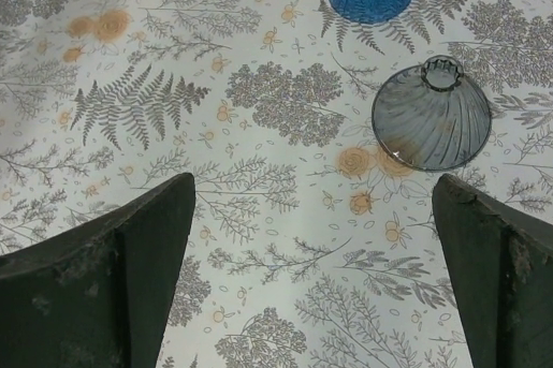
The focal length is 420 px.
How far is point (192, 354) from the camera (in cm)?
34.9
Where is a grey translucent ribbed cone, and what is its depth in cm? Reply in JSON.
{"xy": [431, 111], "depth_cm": 35.1}
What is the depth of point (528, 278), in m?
0.085
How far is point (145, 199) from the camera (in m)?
0.118
